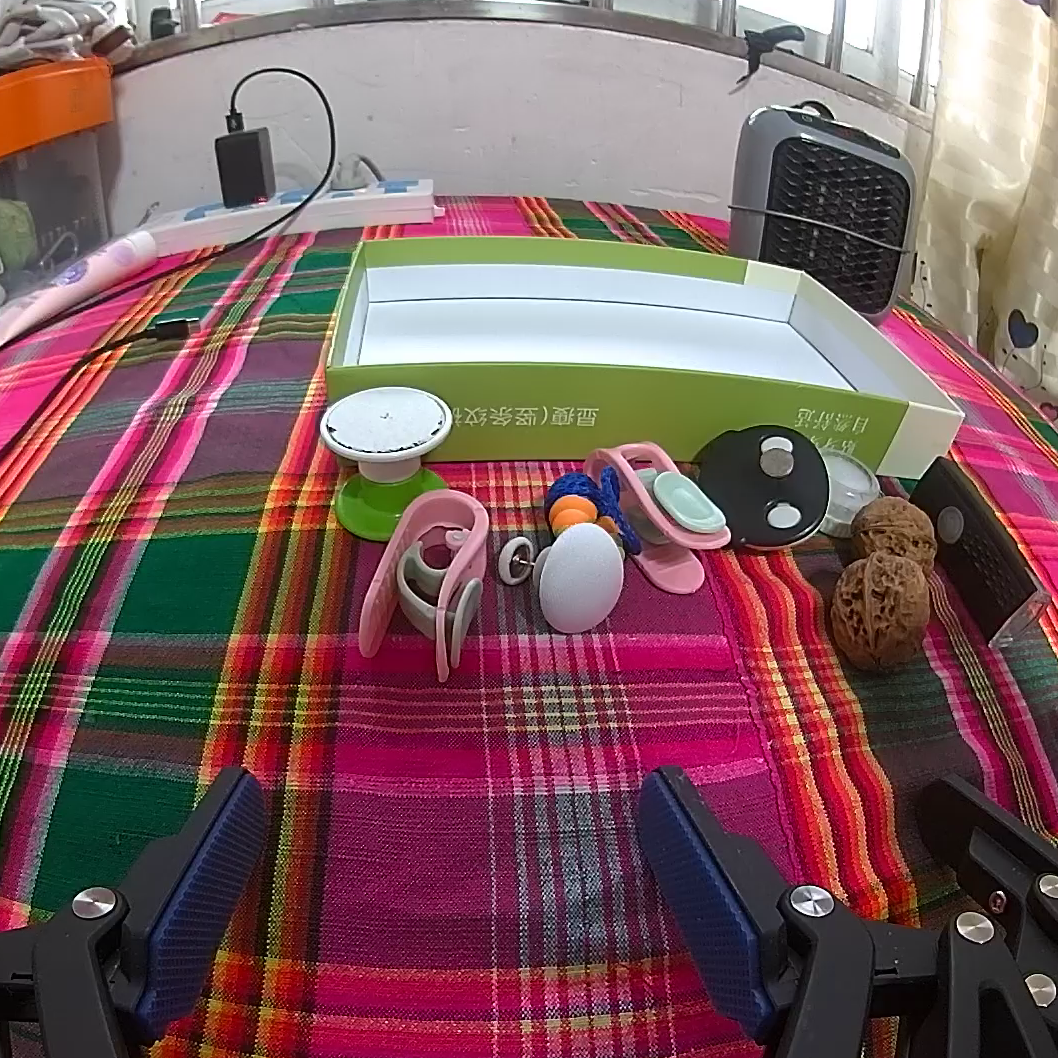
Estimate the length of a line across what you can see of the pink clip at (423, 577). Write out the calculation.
Physical size ~ 2.4 cm
Edges: (380, 563), (479, 597)
Size in pixels = sqrt((479 - 380)**2 + (597 - 563)**2) = 105 px
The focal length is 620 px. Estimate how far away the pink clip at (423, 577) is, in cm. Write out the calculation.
Distance from the camera = focal length * physical size / size in pixels = 620 * 2.4 / 105 = 14.2 cm
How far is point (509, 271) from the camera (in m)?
0.271
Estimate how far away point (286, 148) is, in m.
0.481
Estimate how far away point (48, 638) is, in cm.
14.9
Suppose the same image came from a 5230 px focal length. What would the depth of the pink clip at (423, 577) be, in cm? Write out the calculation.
Distance from the camera = focal length * physical size / size in pixels = 5230 * 2.4 / 105 = 119.5 cm
